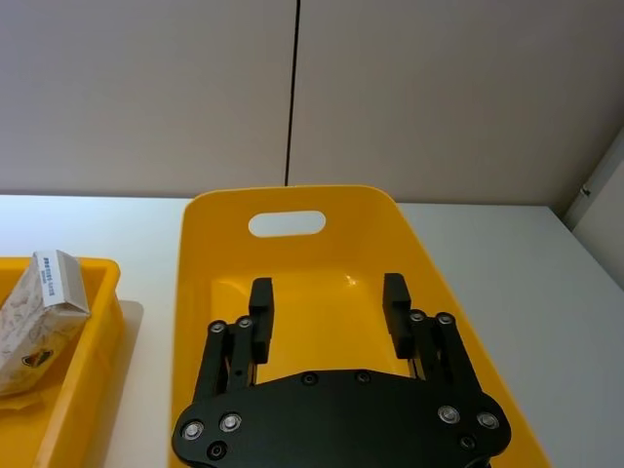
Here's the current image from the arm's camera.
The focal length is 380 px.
- what is distance of pixel 432,359 to the camera
- 0.138 m.
- Who's closer to the camera, pixel 189,324 or pixel 410,254?
- Pixel 189,324.
- Camera-to-pixel 88,250 range?
- 0.440 m.
- Under 0.2 m from the camera, pixel 302,153? Write 1 for yes and 0 for no.
- 0
- which is deeper pixel 417,248 or pixel 315,275
- Pixel 315,275.
- How far from pixel 410,254 is pixel 315,275?
- 0.127 m.
